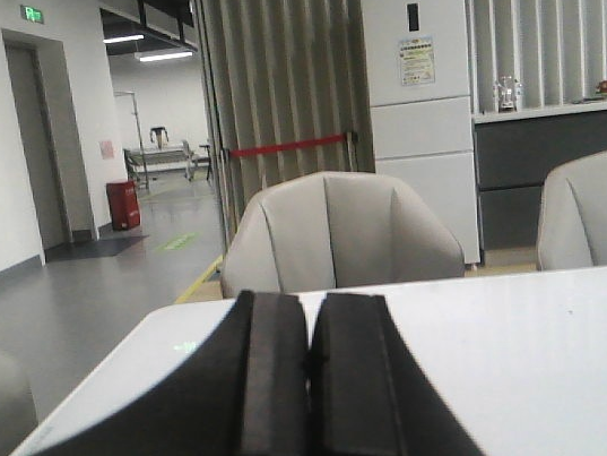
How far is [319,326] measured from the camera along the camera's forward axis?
10.5 centimetres

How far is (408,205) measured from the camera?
1.15 m

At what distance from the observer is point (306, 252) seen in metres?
1.18

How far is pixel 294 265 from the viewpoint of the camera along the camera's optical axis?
117.0 cm

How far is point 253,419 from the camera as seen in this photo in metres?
0.08

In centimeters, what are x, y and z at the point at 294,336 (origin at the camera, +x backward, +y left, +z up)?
(-10.0, 0.2, -1.9)

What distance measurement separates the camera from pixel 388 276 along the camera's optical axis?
1.16 meters

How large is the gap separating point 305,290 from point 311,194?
20.7 cm

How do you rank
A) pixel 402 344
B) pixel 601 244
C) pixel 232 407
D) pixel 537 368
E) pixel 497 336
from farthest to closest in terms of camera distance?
pixel 601 244, pixel 497 336, pixel 537 368, pixel 402 344, pixel 232 407

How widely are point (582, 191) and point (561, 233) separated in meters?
0.11

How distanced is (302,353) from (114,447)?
0.04m

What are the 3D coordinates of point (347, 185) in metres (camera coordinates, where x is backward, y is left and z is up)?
(-1.201, -0.096, 0.094)

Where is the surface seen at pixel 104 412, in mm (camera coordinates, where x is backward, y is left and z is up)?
(-609, 213, -197)

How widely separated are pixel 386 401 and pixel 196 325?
0.78 meters

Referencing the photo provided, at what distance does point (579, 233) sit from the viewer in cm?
102.8

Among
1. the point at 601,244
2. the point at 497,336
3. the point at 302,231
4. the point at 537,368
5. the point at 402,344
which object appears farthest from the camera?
the point at 302,231

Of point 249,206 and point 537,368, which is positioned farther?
point 249,206

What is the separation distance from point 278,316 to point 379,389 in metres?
0.03

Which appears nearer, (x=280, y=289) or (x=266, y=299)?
(x=266, y=299)

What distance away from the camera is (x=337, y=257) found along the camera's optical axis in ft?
3.93

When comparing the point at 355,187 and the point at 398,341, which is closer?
the point at 398,341

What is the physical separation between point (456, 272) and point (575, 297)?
0.31 meters

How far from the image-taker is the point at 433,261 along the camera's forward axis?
43.25 inches
